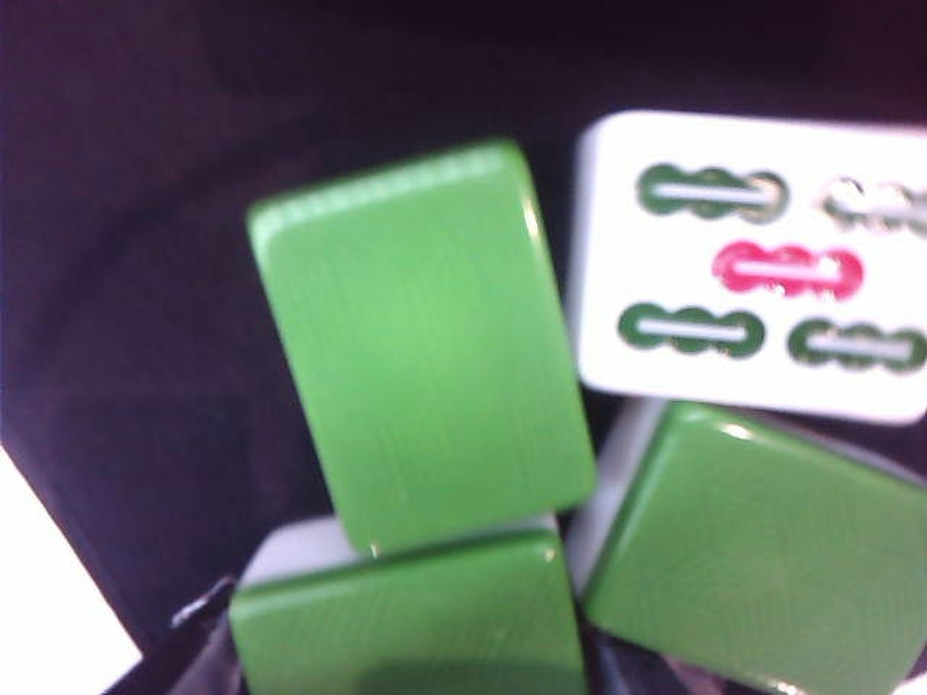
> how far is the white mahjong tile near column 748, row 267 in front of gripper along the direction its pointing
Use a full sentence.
The remaining forward travel before the fingers are even with the white mahjong tile near column 748, row 267 is 0.007 metres.
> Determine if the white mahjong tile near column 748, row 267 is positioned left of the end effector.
Nope.
